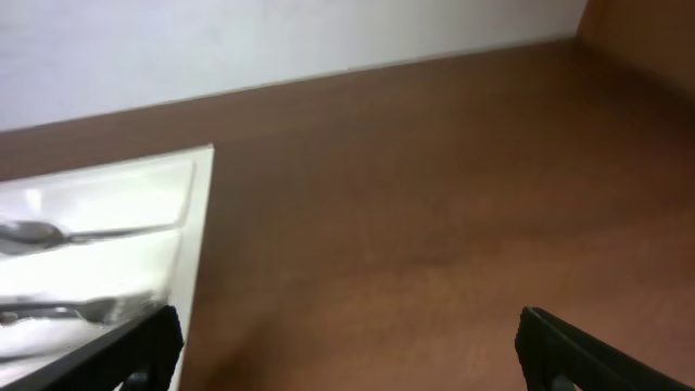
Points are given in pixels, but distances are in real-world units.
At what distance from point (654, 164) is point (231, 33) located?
1.912 ft

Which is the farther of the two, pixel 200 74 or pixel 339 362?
pixel 200 74

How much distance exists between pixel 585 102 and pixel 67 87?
775 millimetres

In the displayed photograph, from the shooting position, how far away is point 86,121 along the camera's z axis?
574 millimetres

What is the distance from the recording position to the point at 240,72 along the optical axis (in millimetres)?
587

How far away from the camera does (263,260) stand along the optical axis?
33.9 cm

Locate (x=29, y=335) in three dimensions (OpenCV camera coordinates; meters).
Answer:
(-0.272, 0.122, 0.302)

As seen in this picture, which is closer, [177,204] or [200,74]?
[177,204]

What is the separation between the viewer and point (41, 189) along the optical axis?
0.373 meters

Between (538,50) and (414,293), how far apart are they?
0.539 metres

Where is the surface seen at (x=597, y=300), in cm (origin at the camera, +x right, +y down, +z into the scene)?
(20.4, 8.5, 28.0)

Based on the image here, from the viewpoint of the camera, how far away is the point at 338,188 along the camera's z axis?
402 millimetres

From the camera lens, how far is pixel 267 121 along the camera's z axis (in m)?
0.521

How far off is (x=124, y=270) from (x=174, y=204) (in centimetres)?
9.3

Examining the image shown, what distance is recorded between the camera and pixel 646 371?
0.060 meters

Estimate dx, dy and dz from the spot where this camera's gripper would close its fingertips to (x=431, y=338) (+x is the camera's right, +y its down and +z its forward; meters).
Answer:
(0.068, 0.076, 0.176)

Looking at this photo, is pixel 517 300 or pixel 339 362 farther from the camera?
pixel 517 300

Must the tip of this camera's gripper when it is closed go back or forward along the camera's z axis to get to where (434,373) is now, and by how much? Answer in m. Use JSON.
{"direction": "forward", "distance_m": 0.158}

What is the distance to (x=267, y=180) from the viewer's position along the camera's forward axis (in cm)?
42.3

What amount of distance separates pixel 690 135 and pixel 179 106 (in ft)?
2.322

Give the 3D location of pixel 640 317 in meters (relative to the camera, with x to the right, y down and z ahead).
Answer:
(0.227, 0.095, 0.268)

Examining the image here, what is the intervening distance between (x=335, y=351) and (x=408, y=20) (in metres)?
0.530

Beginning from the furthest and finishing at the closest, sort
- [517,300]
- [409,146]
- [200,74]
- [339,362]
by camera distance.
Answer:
[200,74] > [409,146] > [517,300] > [339,362]

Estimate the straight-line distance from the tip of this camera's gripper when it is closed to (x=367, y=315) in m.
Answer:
0.205

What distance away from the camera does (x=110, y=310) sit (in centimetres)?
31.2

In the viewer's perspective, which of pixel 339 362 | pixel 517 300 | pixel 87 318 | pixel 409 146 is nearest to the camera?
pixel 339 362

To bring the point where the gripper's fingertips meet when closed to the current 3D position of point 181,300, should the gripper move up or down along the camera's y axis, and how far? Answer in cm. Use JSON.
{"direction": "down", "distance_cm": 4.3}
